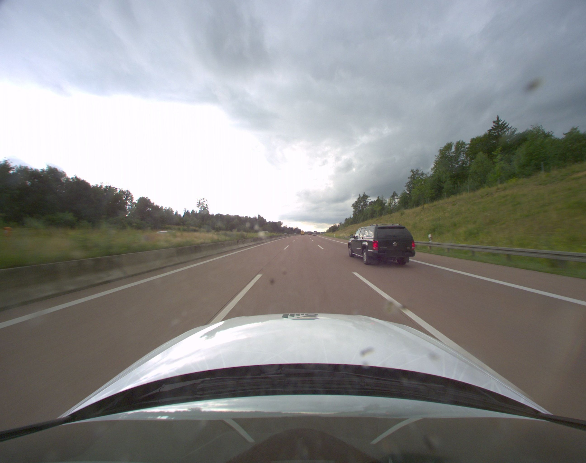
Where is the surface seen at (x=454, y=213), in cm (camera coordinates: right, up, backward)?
(1885, 201, -2617)

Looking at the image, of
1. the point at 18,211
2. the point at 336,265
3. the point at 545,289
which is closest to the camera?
the point at 545,289

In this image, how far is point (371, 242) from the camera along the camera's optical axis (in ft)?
31.5

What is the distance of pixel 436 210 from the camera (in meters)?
32.5

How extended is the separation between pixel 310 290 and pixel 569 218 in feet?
57.6

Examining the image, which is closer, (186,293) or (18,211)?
(186,293)

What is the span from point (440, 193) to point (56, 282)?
6062 centimetres

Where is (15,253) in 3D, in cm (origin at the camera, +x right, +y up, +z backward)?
(-669, -55, -521)

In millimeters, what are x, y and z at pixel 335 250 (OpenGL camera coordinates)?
(3093, -1636, -17609)

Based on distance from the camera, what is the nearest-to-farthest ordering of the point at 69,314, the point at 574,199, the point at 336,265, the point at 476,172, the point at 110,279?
the point at 69,314 → the point at 110,279 → the point at 336,265 → the point at 574,199 → the point at 476,172

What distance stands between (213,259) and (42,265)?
7596 millimetres

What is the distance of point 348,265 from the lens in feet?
32.9

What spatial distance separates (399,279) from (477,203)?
1004 inches

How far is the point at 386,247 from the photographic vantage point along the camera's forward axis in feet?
26.6

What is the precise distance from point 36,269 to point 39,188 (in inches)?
1796

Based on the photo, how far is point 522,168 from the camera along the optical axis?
29810 mm

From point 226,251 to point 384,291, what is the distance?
575 inches

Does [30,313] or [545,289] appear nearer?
[30,313]

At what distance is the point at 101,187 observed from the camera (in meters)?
50.3

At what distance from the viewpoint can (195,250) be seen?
1317 cm

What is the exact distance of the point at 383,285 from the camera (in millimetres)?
6173

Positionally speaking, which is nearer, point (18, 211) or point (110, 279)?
point (110, 279)

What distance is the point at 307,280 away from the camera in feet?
22.7
